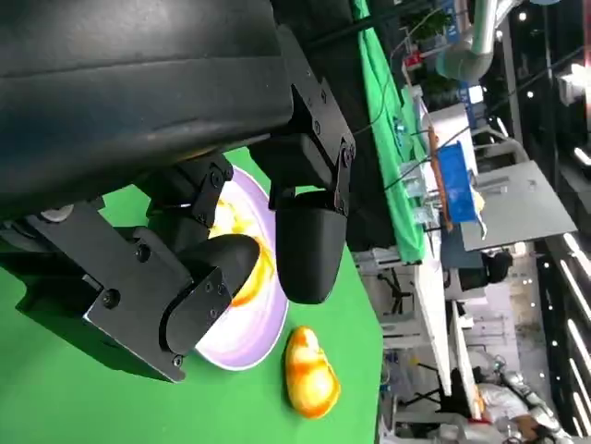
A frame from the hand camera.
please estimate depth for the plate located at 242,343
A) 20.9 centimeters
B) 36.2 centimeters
B
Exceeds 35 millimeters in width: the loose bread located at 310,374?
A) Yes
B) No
A
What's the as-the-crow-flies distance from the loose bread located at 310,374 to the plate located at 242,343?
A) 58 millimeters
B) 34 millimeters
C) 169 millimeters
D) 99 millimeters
D
